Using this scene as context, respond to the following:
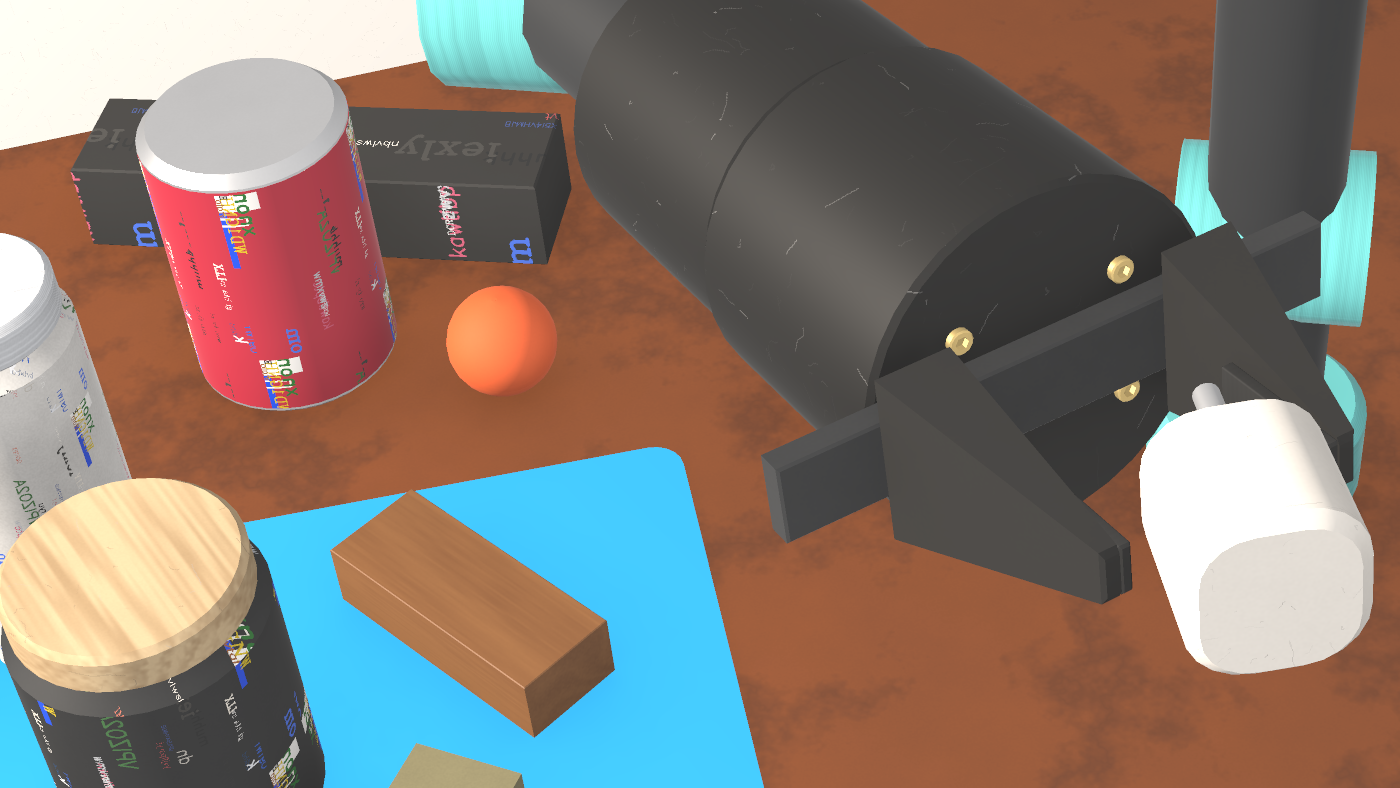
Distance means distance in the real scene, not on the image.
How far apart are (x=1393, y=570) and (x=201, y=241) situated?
1.358 ft

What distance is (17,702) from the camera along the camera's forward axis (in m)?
0.846

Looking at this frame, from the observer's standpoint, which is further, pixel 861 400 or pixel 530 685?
pixel 530 685

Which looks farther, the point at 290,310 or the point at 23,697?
the point at 290,310

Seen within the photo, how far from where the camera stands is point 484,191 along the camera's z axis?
96.6 cm

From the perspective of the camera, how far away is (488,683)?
81.8 cm

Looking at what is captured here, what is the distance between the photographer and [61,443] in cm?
78.2

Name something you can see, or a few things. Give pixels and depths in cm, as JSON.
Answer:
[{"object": "jar", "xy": [154, 645], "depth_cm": 71.2}, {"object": "can", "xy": [269, 232], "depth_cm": 87.8}]

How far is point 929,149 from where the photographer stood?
0.455 meters

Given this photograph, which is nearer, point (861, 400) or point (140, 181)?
point (861, 400)

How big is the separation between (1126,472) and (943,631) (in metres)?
0.095

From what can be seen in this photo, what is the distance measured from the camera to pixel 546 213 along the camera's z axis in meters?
0.980

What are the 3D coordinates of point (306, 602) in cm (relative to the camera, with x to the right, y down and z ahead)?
(-13.2, 7.0, 86.7)

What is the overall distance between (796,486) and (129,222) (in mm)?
624

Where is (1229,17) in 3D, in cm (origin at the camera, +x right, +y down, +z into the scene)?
(14.8, -10.5, 71.8)

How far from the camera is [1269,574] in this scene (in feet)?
1.309

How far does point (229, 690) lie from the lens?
0.733 metres

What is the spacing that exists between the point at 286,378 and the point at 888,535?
0.225 metres
